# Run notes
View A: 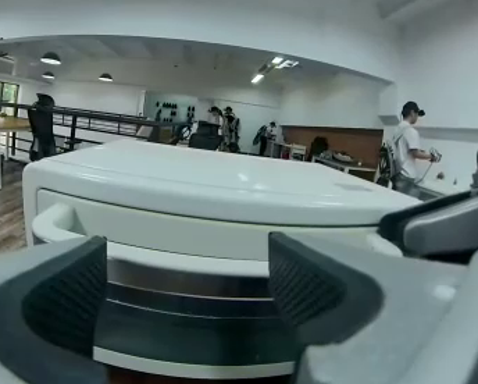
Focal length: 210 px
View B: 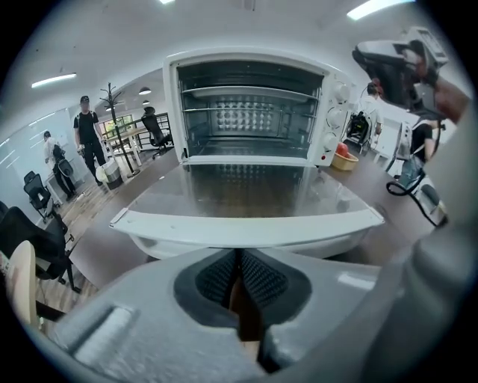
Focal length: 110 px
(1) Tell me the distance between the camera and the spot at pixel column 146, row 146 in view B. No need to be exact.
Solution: 2.7 meters.
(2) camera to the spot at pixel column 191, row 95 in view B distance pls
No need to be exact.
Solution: 0.2 meters.
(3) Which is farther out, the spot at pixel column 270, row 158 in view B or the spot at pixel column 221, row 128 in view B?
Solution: The spot at pixel column 221, row 128 in view B.
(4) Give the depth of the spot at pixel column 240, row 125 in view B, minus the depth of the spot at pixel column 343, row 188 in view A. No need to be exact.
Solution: 0.2 meters.
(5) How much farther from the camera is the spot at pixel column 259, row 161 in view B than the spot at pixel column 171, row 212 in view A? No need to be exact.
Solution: 0.1 meters.
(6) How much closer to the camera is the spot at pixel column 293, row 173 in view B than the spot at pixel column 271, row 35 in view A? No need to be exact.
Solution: 2.0 meters.
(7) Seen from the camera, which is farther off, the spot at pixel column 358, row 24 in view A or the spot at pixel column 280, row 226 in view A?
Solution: The spot at pixel column 358, row 24 in view A.
